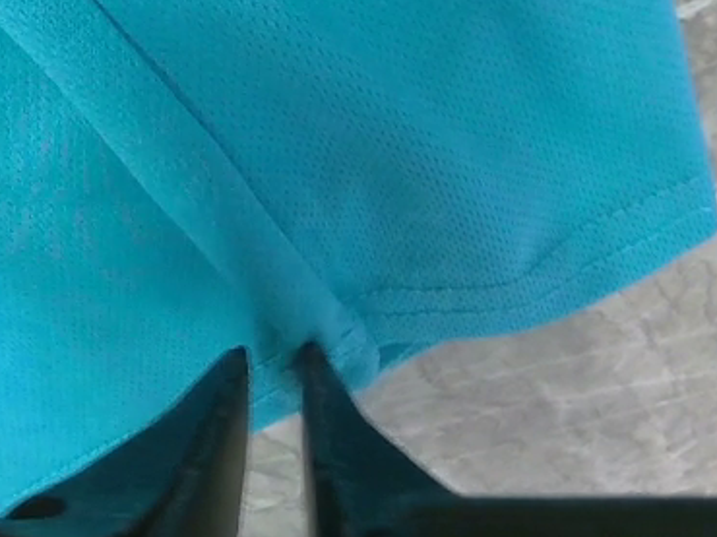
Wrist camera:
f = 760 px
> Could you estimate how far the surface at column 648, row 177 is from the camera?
around 144 millimetres
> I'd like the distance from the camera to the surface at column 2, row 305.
around 139 millimetres
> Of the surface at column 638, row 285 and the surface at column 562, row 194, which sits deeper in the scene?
the surface at column 638, row 285
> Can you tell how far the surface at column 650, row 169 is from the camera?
around 143 millimetres
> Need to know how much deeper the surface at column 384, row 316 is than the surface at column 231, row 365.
around 22 millimetres
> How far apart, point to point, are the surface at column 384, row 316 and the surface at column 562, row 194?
around 42 millimetres
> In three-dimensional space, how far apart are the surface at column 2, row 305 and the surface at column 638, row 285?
around 139 millimetres
